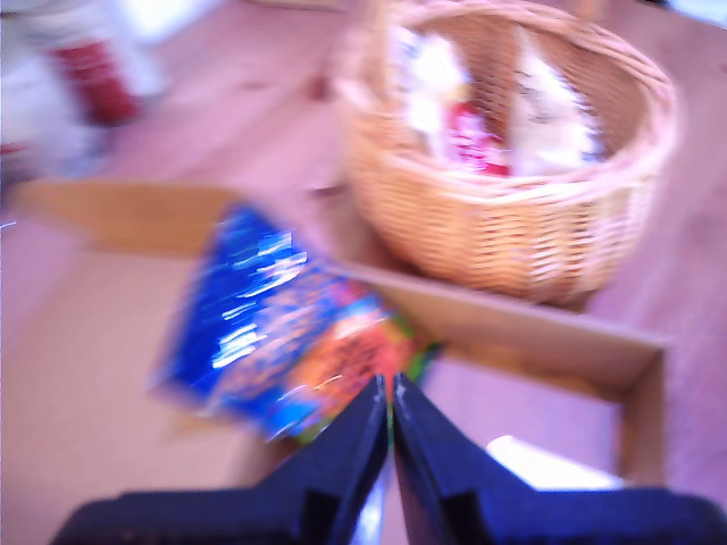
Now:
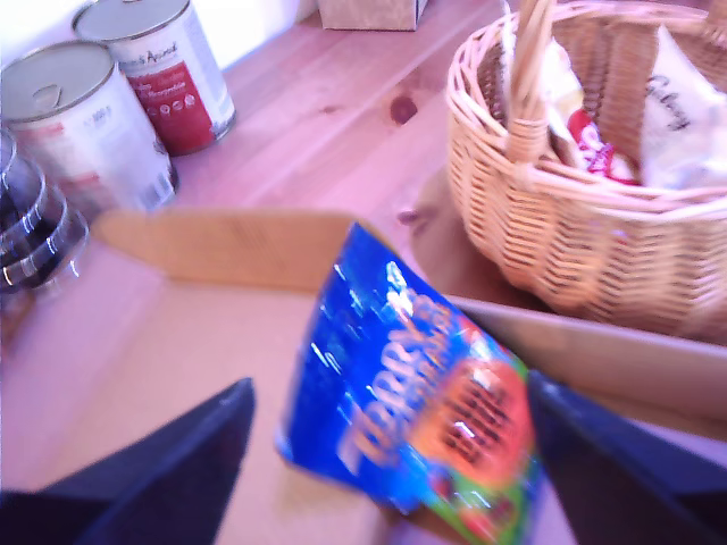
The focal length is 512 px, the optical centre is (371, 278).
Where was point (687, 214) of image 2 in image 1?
[515, 199]
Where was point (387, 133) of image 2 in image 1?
[306, 112]
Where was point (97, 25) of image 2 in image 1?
out of view
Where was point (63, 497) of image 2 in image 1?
on the gripper
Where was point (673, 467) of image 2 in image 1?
on the gripper
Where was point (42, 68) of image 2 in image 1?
out of view
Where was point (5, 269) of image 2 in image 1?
out of view
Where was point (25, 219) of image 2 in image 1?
out of view
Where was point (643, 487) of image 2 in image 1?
on the gripper
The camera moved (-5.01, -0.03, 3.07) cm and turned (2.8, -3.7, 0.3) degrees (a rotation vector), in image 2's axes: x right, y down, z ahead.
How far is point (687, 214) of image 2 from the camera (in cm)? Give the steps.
Match in image 1: (515, 199)
Lens distortion: small
Corrected for the turn = (515, 199) rotated by (-2.8, 3.7, -0.3) degrees = (550, 222)
Parallax in x = 550 - 687 = -137 px
Pixels from centre = 550 - 371 = 179 px
Depth = (focal length * move right - pixels from centre * move ahead) / parallax = (512 * (-5.01) - 179 * 3.07) / (-137) = (-2565.12 - 549.53) / (-137) = -3114.65 / (-137) = 22.7 cm
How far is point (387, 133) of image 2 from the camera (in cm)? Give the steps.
Match in image 1: (306, 112)
Lens distortion: small
Corrected for the turn = (306, 112) rotated by (-2.8, 3.7, -0.3) degrees = (339, 140)
Parallax in x = 339 - 387 = -48 px
Pixels from centre = 339 - 371 = -32 px
Depth = (focal length * move right - pixels from centre * move ahead) / parallax = (512 * (-5.01) - (-32) * 3.07) / (-48) = (-2565.12 - (-98.24)) / (-48) = -2466.88 / (-48) = 51.4 cm
